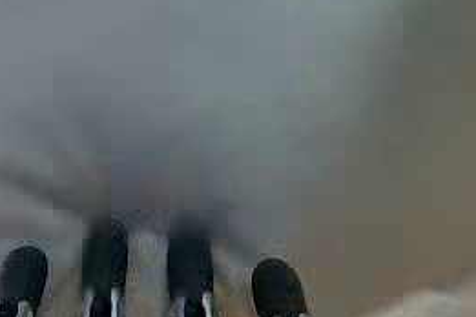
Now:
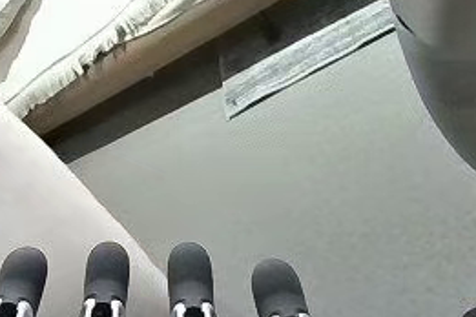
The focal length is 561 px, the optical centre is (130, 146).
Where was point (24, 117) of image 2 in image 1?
out of view
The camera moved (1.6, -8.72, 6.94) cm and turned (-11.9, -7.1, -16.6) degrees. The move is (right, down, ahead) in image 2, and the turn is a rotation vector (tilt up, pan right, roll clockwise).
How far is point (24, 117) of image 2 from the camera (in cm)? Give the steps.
Match in image 1: out of view, so can't triangulate
Depth ≈ 135.4 cm
